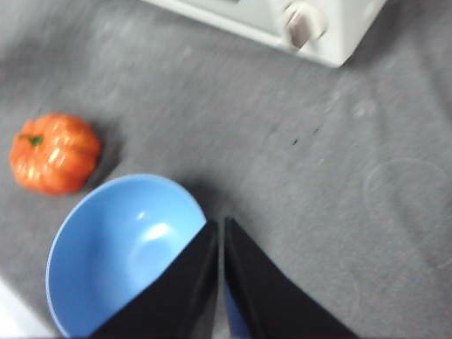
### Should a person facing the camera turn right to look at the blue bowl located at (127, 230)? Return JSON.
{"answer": "yes"}

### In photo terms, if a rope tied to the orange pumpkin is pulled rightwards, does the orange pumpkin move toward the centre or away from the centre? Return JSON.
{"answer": "toward the centre"}

